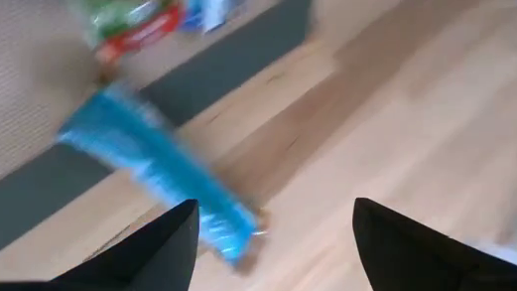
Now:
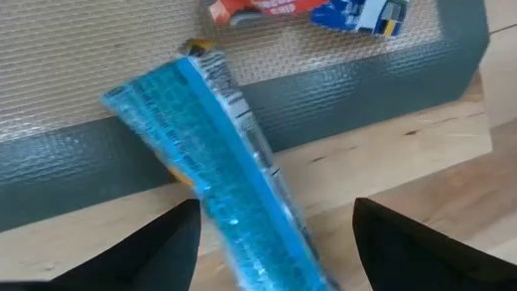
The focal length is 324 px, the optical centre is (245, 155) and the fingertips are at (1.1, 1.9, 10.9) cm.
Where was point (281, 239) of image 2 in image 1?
[200, 182]
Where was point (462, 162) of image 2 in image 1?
[315, 85]
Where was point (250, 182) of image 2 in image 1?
[169, 156]
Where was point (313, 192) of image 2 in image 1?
[213, 143]
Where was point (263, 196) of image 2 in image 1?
[181, 161]
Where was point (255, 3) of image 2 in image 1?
[130, 39]
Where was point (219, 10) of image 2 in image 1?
[108, 52]
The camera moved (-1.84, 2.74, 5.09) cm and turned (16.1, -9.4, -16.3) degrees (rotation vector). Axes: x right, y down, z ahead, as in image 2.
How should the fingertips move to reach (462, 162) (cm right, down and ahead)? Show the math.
Match in image 1: (315, 85)
Lens distortion: small
Without the rotation = (315, 85) rotated by (-16.1, 9.4, 16.3) degrees = (376, 206)
Shift in x = 376 - 462 = -86 px
Pixels from centre = 376 - 245 = 131 px
Depth = (focal length × move right - pixels from centre × move ahead) / shift = (324 × (-1.84) - 131 × 5.09) / (-86) = (-596.16 - 666.79) / (-86) = -1262.95 / (-86) = 14.7 cm
Right of the camera ≈ 10.0 cm
Down from the camera ≈ 0.3 cm
Offset = (right, down, depth) - fingertips = (10.0, 0.3, 14.7) - (1.1, 1.9, 10.9) = (8.9, -1.6, 3.8) cm
If I closed now, would that point be between the fingertips? no
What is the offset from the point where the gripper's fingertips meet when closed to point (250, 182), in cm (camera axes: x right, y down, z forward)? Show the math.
Match in image 1: (169, 156)
Lens distortion: small
Without the rotation = (169, 156) rotated by (-16.1, 9.4, 16.3) degrees = (211, 233)
Shift in y = 233 - 182 = 51 px
Pixels from centre = 233 - 155 = 78 px
Depth = (focal length × move down - pixels from centre × move ahead) / shift = (324 × 2.74 - 78 × 5.09) / 51 = (887.76 - 397.02) / 51 = 490.74 / 51 = 9.6 cm
Right of the camera = (x - centre x) × depth / focal length = (250 - 245) × 9.6 / 324 = 0.1 cm
Down from the camera = (y - centre y) × depth / focal length = (182 - 155) × 9.6 / 324 = 0.8 cm
Offset = (right, down, depth) - fingertips = (0.1, 0.8, 9.6) - (1.1, 1.9, 10.9) = (-1.0, -1.1, -1.3) cm
If I closed now, would that point be between the fingertips? maybe
